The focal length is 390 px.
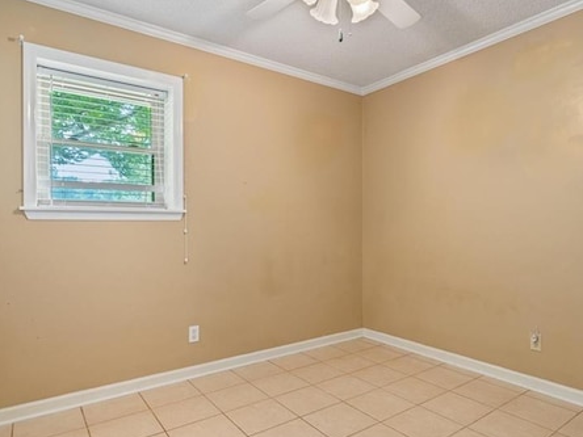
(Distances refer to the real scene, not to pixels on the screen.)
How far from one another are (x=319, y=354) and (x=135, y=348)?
147cm

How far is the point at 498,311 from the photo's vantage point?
2711 mm

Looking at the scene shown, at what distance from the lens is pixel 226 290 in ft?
10.3

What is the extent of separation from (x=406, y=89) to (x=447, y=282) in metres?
1.73

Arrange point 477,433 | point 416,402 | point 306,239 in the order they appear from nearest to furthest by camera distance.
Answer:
point 477,433 < point 416,402 < point 306,239

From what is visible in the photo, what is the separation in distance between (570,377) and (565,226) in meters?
0.95

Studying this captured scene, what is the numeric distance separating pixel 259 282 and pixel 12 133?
187 cm

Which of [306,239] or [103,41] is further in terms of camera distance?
[306,239]

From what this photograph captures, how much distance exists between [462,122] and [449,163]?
1.07 ft

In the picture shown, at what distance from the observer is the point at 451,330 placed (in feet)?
10.00

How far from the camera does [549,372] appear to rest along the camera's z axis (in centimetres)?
241

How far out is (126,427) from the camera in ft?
7.43

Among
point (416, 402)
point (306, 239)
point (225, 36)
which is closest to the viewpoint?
point (416, 402)

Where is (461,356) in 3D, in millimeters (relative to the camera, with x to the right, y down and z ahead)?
(1338, 1083, 2954)

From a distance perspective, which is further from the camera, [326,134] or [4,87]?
[326,134]

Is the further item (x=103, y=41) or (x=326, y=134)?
(x=326, y=134)

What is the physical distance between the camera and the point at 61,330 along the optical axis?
2.54 meters

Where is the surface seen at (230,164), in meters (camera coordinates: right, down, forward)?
(-0.46, -0.42, 3.16)

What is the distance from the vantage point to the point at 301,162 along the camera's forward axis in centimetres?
354

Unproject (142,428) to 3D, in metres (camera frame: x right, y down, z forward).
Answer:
(-0.81, 1.16, 2.24)

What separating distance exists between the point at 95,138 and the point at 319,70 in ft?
6.15

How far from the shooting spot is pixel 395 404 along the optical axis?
2398mm

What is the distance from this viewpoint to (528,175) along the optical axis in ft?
8.37
